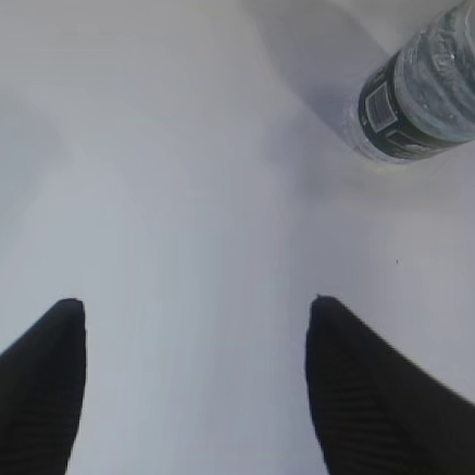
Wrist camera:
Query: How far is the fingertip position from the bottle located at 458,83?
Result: 17.4 cm
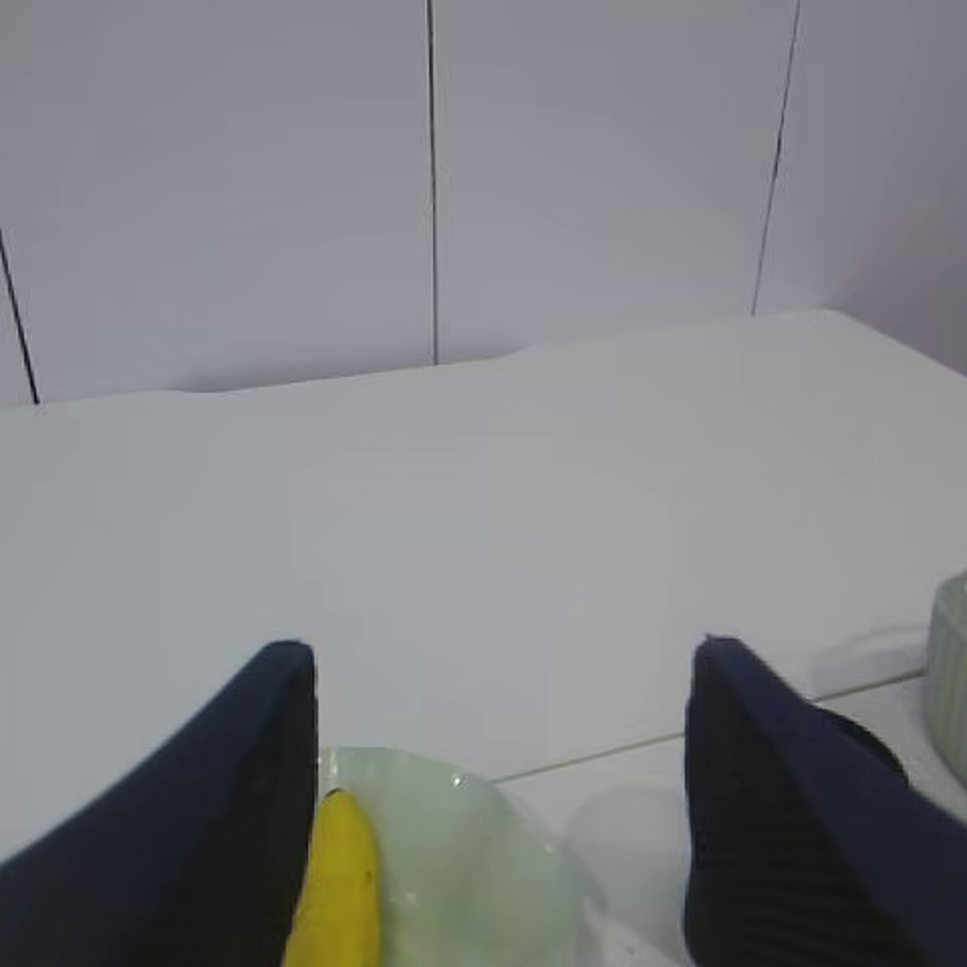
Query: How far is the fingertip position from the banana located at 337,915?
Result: 34.8 cm
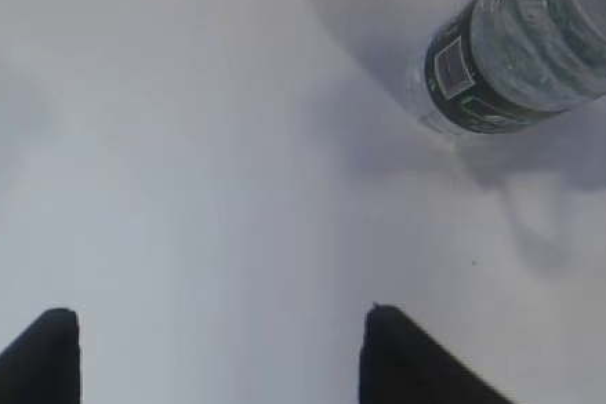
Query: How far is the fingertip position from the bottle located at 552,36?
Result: 17.4 cm
